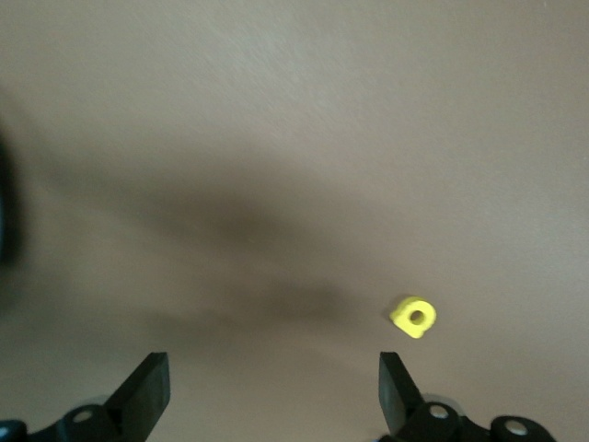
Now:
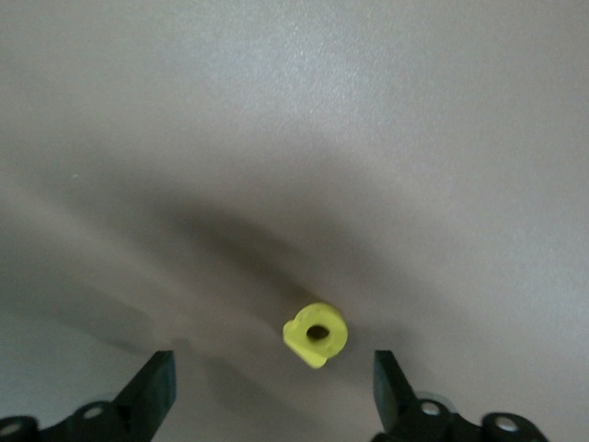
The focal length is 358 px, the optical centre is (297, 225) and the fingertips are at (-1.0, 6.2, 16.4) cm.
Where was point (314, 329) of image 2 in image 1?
[412, 314]
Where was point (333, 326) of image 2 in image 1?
[426, 310]
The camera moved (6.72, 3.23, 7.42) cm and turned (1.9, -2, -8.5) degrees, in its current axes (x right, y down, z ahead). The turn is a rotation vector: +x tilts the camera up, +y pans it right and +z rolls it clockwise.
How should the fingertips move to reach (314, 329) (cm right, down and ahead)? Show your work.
Match in image 1: (412, 314)
Lens distortion: small
With the camera's turn undone = (412, 314) rotated by (-1.9, 2, 8.5) degrees = (411, 345)
Disparity in x = 411 - 314 = 97 px
Pixels from centre = 411 - 297 = 114 px
Depth = (focal length × move right - pixels from centre × move ahead) / disparity = (358 × 6.72 - 114 × 7.42) / 97 = (2405.76 - 845.88) / 97 = 1559.88 / 97 = 16.1 cm
Right of the camera = (x - centre x) × depth / focal length = (314 - 297) × 16.1 / 358 = 0.8 cm
Down from the camera = (y - centre y) × depth / focal length = (329 - 225) × 16.1 / 358 = 4.7 cm
Offset = (right, down, depth) - fingertips = (0.8, 4.7, 16.1) - (-1.0, 6.2, 16.4) = (1.8, -1.5, -0.3) cm
Between the fingers? maybe
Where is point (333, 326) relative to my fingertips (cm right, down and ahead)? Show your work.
Match in image 1: (426, 310)
Lens distortion: small
With the camera's turn undone = (426, 310) rotated by (-1.9, 2, 8.5) degrees = (426, 343)
Disparity in x = 426 - 333 = 93 px
Pixels from centre = 426 - 297 = 129 px
Depth = (focal length × move right - pixels from centre × move ahead) / disparity = (358 × 6.72 - 129 × 7.42) / 93 = (2405.76 - 957.18) / 93 = 1448.58 / 93 = 15.6 cm
Right of the camera = (x - centre x) × depth / focal length = (333 - 297) × 15.6 / 358 = 1.6 cm
Down from the camera = (y - centre y) × depth / focal length = (326 - 225) × 15.6 / 358 = 4.4 cm
Offset = (right, down, depth) - fingertips = (1.6, 4.4, 15.6) - (-1.0, 6.2, 16.4) = (2.6, -1.8, -0.8) cm
Between the fingers? no
